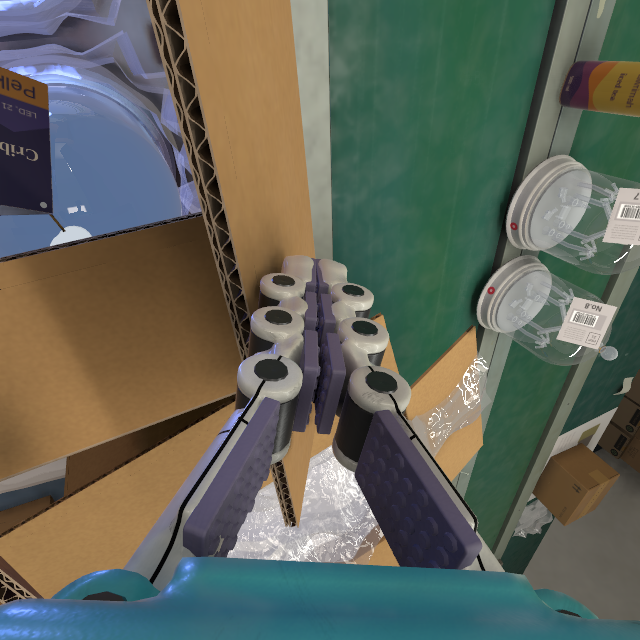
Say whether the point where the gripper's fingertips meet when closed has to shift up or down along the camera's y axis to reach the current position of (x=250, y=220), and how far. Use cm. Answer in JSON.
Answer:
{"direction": "up", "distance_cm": 2.5}

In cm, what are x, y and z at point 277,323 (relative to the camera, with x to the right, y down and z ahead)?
(-1.2, 0.1, 10.9)

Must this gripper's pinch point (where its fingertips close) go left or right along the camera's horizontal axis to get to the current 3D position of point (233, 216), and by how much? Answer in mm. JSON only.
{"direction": "left", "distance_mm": 21}

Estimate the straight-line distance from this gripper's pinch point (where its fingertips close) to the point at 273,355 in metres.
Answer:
0.056

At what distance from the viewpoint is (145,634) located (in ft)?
0.116

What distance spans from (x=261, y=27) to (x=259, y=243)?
7.3 centimetres

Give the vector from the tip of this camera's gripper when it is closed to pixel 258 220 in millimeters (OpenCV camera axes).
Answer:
(-18, -27, -14)

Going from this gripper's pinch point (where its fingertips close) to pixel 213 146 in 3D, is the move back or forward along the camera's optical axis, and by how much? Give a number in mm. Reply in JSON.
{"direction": "back", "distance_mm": 50}

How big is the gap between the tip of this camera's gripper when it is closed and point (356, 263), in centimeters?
48.5

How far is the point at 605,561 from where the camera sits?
3056 millimetres

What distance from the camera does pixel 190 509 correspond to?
0.061 meters

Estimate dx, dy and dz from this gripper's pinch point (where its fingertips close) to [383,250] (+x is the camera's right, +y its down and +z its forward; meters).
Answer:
(0.103, -0.103, 0.483)

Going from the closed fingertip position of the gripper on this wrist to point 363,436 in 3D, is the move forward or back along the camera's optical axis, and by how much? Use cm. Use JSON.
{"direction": "back", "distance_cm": 5.6}

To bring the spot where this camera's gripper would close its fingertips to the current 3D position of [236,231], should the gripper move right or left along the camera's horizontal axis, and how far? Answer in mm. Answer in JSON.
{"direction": "left", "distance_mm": 21}

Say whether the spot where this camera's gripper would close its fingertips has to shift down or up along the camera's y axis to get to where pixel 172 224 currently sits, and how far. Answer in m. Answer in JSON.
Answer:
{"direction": "up", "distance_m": 0.044}

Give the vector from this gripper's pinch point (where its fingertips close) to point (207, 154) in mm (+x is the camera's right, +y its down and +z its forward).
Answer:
(-26, -36, -46)

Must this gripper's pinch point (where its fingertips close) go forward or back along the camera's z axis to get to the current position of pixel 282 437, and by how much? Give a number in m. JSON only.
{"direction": "back", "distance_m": 0.055}

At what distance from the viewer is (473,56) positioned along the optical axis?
0.527m

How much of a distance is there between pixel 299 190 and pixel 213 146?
4.17 inches

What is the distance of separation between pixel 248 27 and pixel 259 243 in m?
0.065
